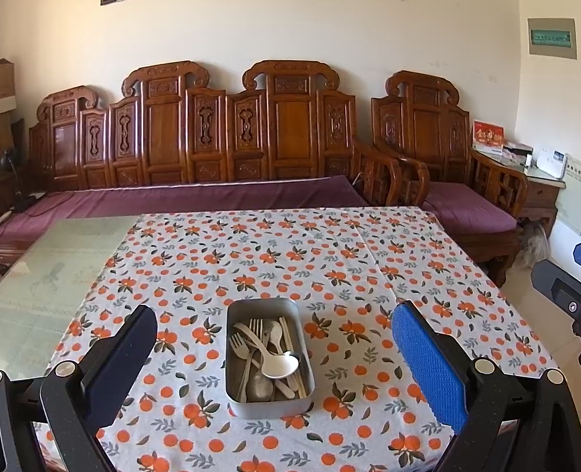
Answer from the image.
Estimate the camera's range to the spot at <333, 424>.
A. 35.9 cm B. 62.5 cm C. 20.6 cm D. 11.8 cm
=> A
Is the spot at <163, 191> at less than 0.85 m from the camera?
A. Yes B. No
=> B
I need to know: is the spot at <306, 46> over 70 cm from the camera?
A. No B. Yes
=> B
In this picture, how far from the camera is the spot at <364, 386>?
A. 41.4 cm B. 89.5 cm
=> A
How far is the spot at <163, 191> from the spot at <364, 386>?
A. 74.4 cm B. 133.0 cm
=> B
